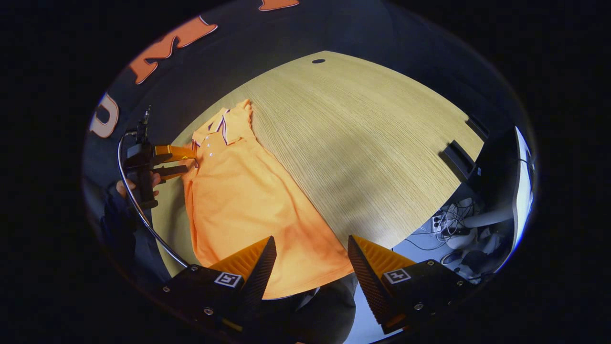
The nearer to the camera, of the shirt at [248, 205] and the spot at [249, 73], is the shirt at [248, 205].
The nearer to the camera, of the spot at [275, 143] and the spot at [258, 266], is the spot at [258, 266].
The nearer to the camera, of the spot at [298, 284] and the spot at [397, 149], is the spot at [298, 284].
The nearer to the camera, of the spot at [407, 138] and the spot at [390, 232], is the spot at [390, 232].
